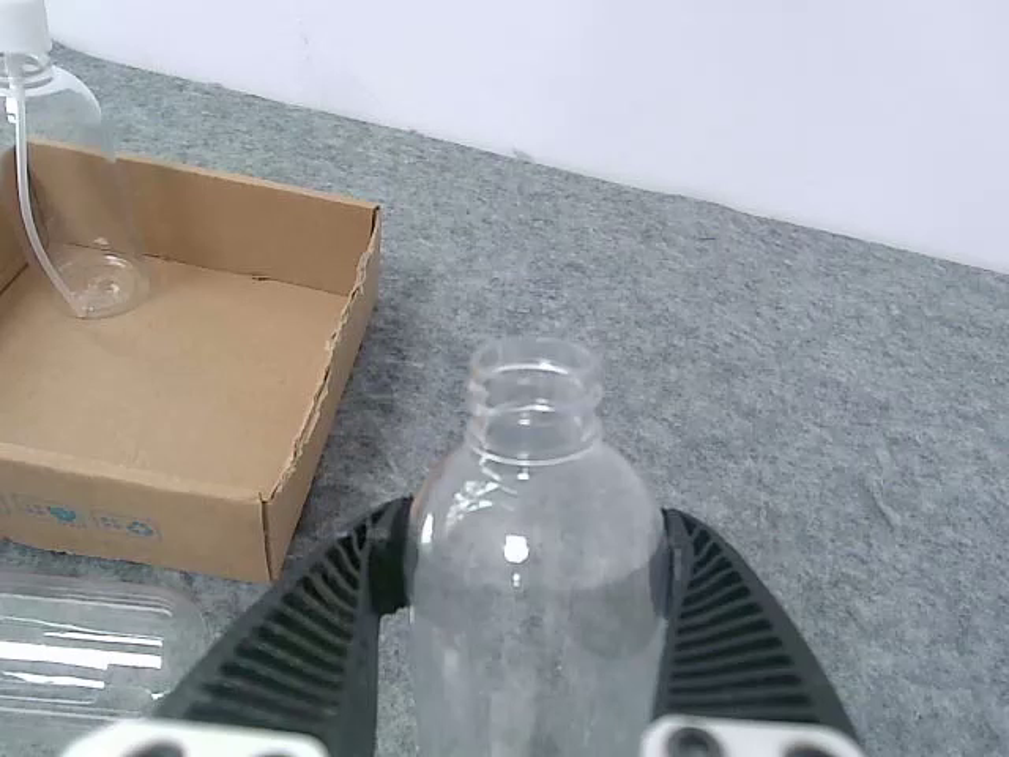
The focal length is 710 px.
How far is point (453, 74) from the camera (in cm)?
38.8
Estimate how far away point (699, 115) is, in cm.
38.2
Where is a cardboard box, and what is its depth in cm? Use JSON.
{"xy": [166, 425], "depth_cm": 25.9}
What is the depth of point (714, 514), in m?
0.275
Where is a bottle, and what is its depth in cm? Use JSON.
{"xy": [65, 197], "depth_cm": 25.9}
